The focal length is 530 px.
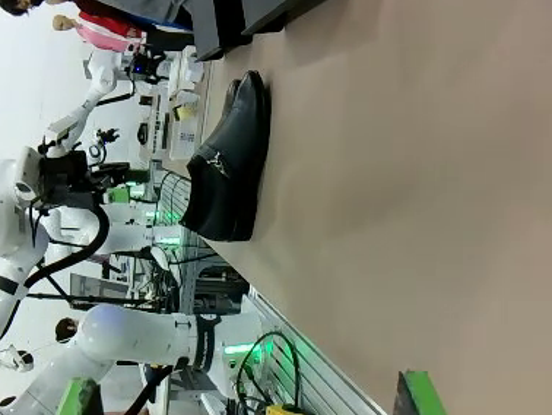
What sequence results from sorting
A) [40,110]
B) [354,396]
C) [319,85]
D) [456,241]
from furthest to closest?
[40,110]
[354,396]
[319,85]
[456,241]

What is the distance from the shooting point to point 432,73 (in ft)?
1.36

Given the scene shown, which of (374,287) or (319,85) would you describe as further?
(319,85)

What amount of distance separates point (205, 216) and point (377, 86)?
404 millimetres

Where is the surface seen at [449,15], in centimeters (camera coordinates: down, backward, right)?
(-15.5, -39.5, 14.1)

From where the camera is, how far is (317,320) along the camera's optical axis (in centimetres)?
57.3

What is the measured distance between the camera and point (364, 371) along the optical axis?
0.47 m

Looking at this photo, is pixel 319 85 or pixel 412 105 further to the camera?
pixel 319 85

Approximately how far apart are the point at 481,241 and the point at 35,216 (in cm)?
78.2

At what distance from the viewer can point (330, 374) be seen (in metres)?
0.81

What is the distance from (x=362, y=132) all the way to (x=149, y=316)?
0.68m

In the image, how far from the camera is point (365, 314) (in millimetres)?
480

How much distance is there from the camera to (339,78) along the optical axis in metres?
0.58

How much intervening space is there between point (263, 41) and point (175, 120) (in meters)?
1.50

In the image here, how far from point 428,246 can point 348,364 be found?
16.1 centimetres

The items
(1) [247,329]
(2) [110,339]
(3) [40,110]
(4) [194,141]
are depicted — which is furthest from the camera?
(3) [40,110]

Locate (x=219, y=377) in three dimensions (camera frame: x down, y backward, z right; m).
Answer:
(0.359, -1.074, -0.116)

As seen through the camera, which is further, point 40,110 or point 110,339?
point 40,110

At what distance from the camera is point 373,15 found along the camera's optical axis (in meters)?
0.52

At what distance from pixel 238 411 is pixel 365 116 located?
0.80 metres

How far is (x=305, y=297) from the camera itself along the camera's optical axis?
613mm

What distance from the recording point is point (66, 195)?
32.56 inches

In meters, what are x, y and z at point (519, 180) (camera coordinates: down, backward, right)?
(-0.019, -0.315, 0.156)
